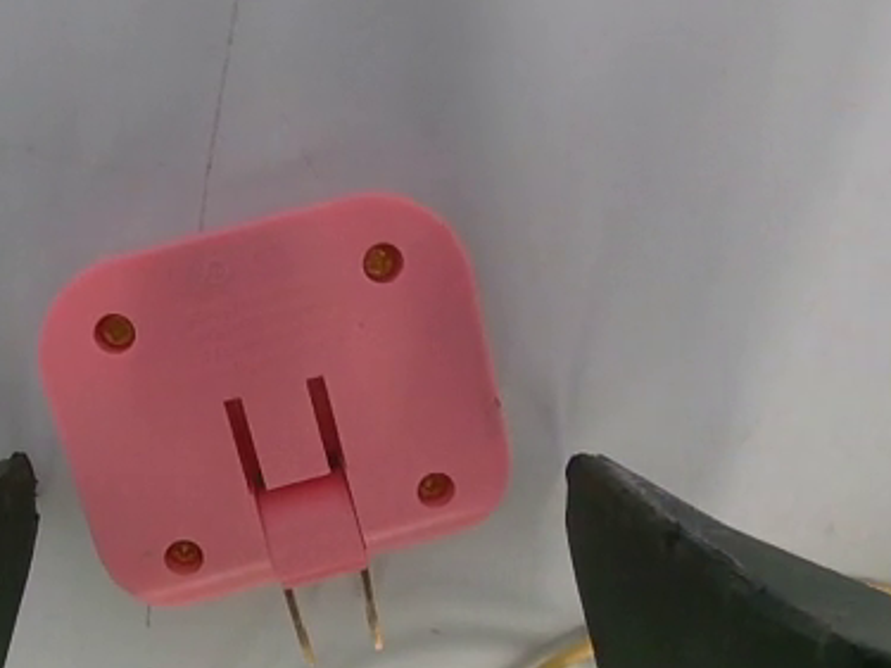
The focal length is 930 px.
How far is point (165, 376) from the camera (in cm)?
13.7
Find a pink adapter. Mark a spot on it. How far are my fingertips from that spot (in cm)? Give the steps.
Where the fingertips would meet: at (296, 476), depth ≈ 14.9 cm
Pink adapter: at (269, 388), depth ≈ 13.8 cm
Ahead = object depth - fingertip depth = 13.8 - 14.9 = -1.1 cm
Right of the fingertips ≈ -0.4 cm
Down from the fingertips ≈ -1.4 cm
Distance = sqrt(ahead^2 + right^2 + down^2) = sqrt((-1.1)^2 + (-0.4)^2 + (-1.4)^2) = 1.8 cm
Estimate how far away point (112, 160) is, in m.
0.14
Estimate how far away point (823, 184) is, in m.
0.15
